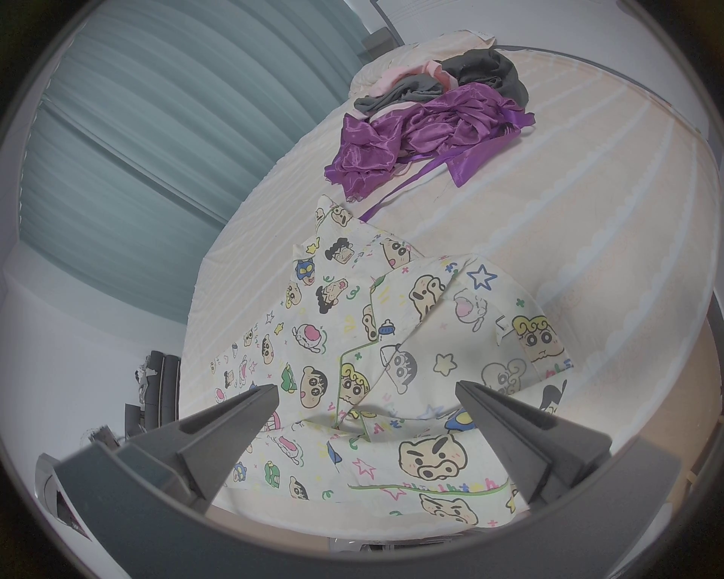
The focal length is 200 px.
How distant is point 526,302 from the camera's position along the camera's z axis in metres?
0.138

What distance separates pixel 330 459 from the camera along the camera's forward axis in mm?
178

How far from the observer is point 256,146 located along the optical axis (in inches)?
42.03

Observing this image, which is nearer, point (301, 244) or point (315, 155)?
point (301, 244)

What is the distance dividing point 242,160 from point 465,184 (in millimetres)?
1519

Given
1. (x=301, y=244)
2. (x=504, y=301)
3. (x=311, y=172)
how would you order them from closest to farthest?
(x=504, y=301)
(x=301, y=244)
(x=311, y=172)

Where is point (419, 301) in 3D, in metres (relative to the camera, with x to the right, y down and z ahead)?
(0.059, 0.012, 0.190)

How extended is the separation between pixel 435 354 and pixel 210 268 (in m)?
1.193

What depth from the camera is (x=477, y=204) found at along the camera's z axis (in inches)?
8.16

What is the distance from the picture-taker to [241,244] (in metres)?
0.677

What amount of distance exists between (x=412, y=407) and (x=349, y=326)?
0.398ft

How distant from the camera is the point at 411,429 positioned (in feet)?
0.500

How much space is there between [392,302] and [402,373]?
76 millimetres

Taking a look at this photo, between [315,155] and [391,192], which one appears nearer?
[391,192]

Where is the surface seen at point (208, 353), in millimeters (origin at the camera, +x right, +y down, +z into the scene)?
(-493, 207, 517)

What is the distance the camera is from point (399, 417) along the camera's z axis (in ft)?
0.553

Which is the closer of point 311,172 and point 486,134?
point 486,134

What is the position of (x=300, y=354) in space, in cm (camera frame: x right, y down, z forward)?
(-8.7, 9.4, 26.7)

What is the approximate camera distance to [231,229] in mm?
937

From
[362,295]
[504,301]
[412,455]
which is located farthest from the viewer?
[362,295]

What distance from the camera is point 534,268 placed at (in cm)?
15.0

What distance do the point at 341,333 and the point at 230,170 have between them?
1.551 meters

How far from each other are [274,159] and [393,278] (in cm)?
148.3
